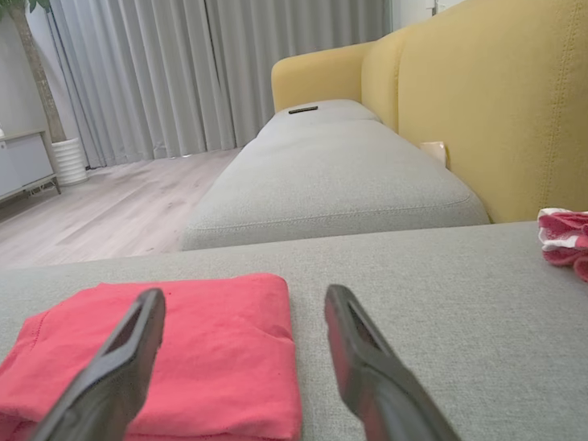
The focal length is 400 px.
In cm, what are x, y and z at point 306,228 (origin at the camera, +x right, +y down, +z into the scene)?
(2.1, 1.5, 69.5)

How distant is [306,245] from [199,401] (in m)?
0.283

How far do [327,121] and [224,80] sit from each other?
241.9cm

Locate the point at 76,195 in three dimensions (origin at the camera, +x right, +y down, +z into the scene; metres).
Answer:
(-1.630, -0.195, 2.813)

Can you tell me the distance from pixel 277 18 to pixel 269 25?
81 millimetres

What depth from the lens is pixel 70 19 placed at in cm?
363.2

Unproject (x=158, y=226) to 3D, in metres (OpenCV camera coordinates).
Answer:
(-0.652, 0.026, 1.854)

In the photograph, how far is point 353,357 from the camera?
0.268 ft

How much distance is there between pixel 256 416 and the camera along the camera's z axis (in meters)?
0.198

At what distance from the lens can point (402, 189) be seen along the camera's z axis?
733mm

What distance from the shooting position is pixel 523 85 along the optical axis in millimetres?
641

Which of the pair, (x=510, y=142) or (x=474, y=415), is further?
(x=510, y=142)

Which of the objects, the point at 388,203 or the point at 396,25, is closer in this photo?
the point at 388,203

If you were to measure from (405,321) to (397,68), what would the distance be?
5.015 feet

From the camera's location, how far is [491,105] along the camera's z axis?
2.453ft

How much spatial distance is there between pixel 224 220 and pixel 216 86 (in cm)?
335.7

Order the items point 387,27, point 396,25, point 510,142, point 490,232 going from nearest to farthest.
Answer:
point 490,232
point 510,142
point 396,25
point 387,27

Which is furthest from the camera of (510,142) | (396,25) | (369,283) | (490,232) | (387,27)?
(387,27)

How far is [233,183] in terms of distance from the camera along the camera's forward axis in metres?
0.887

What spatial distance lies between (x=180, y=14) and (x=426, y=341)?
3.984 metres

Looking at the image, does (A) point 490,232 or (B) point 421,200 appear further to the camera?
(B) point 421,200

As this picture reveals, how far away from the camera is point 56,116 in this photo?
3235mm

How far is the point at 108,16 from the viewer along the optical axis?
3.613m
